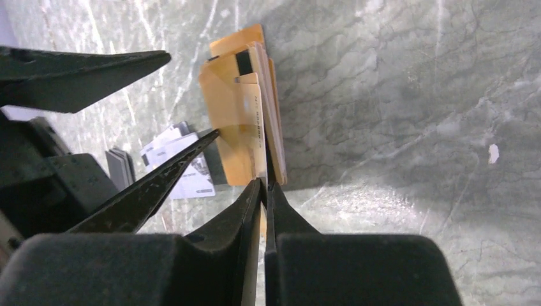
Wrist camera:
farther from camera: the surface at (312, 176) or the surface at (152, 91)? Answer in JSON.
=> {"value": "surface at (152, 91)"}
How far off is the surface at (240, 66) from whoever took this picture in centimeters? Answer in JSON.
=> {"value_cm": 17.0}
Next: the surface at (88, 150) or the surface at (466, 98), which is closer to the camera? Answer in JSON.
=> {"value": "surface at (466, 98)"}
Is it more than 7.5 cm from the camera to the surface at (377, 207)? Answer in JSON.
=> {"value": true}
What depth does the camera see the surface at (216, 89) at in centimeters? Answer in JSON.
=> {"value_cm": 18.9}
